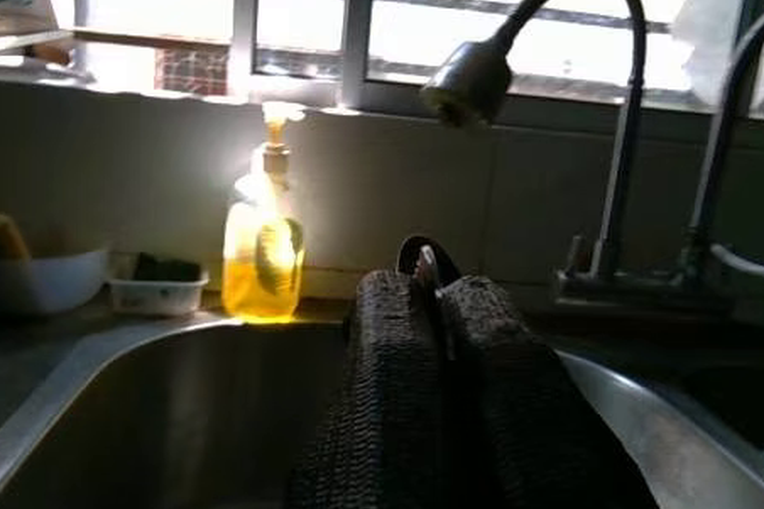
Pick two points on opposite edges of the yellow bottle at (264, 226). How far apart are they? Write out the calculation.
True size ≈ 20.7 cm
Opposite edges: (260, 322), (271, 104)
Size in pixels = √((271 - 260)² + (322 - 104)²) = 218 px
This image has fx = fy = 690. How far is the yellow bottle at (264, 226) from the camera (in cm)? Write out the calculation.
Distance = focal length · true size / size in pixels = 690 · 20.7 / 218 = 65.5 cm
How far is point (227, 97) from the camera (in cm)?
74.1
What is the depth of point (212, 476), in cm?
60.8
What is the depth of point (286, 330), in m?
0.65
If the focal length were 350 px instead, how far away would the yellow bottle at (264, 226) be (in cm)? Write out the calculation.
Distance = focal length · true size / size in pixels = 350 · 20.7 / 218 = 33.2 cm
